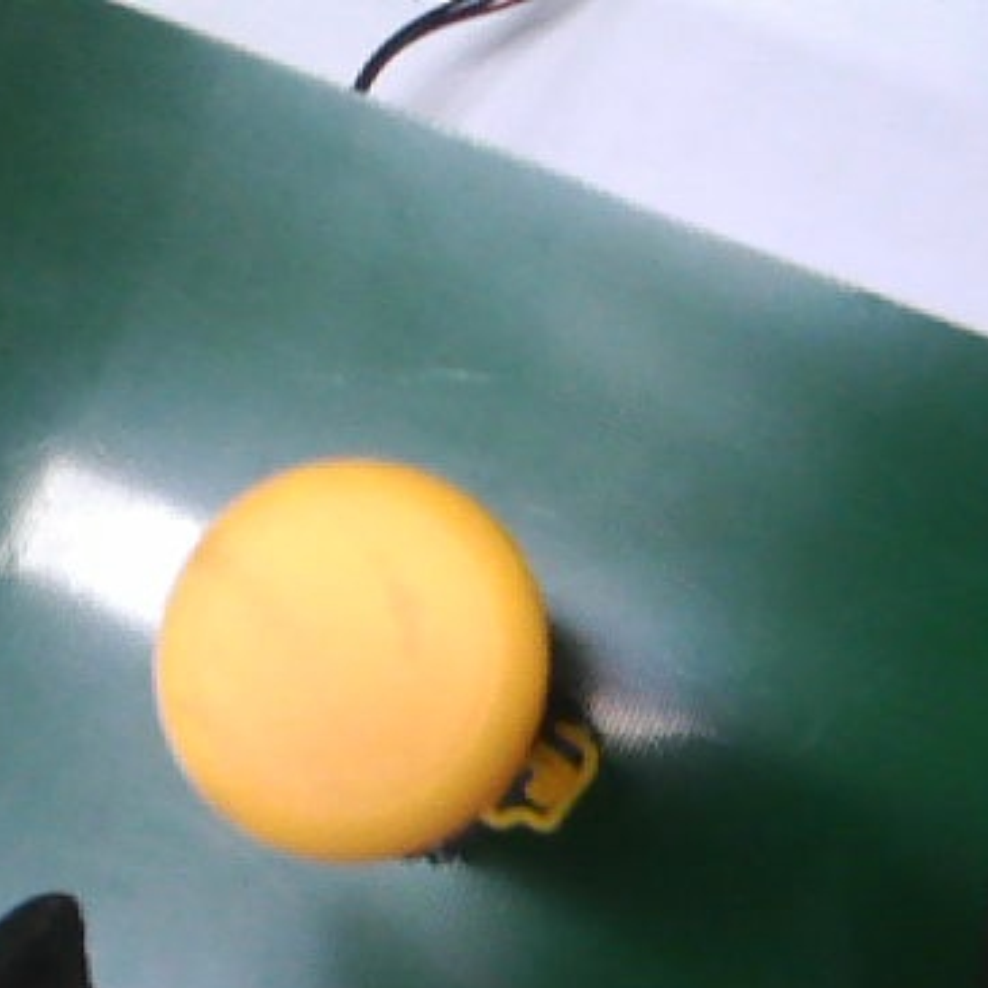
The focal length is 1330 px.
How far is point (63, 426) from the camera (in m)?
0.210
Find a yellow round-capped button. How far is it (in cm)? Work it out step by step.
Pixel: (355, 642)
Opposite edges: (351, 461), (351, 859)
Size in the image = 859 - 461 = 398 px
True size ≈ 3.8 cm
Distance from the camera = focal length * true size / size in the image = 1330 * 3.8 / 398 = 12.7 cm
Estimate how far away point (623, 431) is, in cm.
20.3
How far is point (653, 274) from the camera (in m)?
0.205
